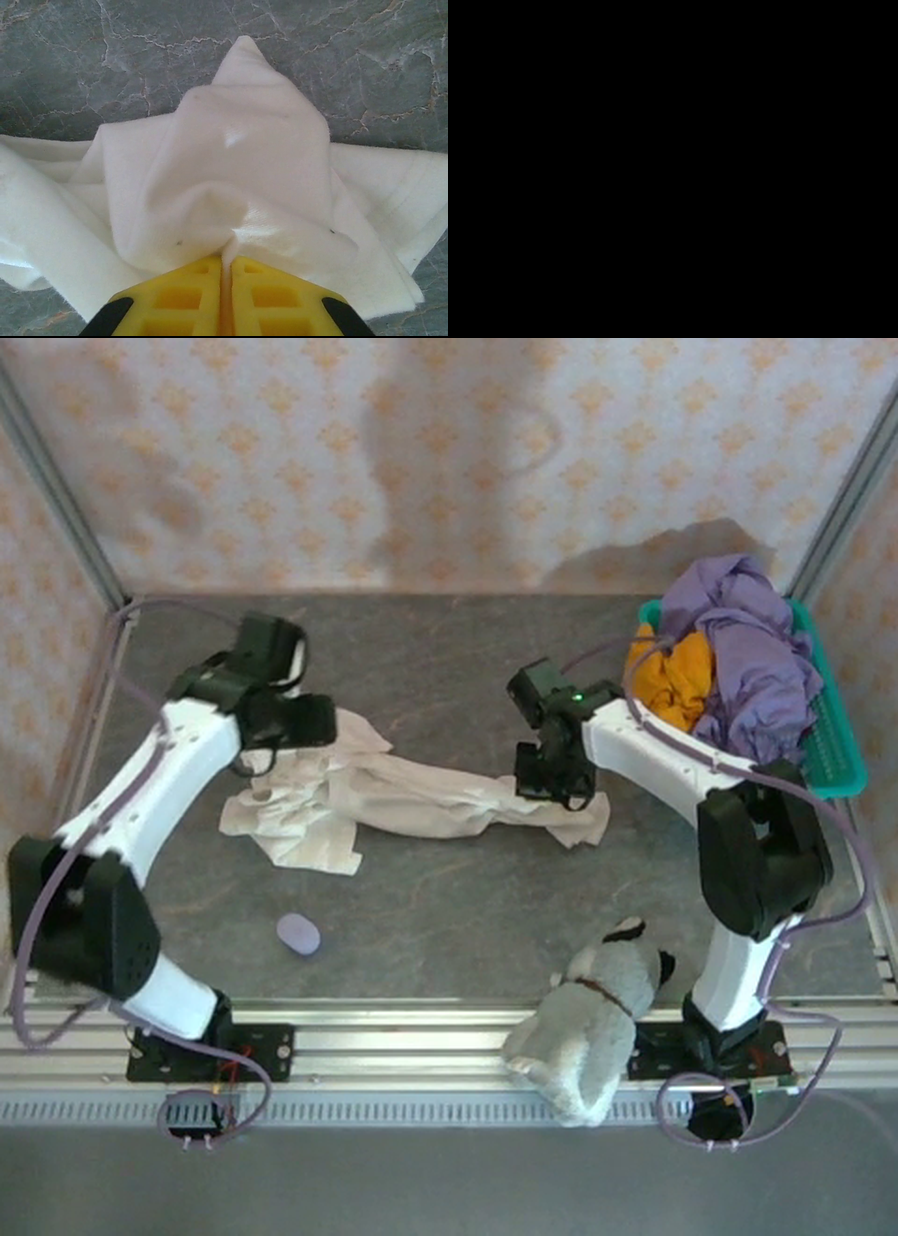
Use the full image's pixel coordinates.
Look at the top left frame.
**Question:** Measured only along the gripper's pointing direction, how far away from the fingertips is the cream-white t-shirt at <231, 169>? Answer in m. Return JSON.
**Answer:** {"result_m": 0.019}

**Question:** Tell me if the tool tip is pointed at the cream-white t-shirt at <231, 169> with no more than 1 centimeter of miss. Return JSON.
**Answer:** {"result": false}

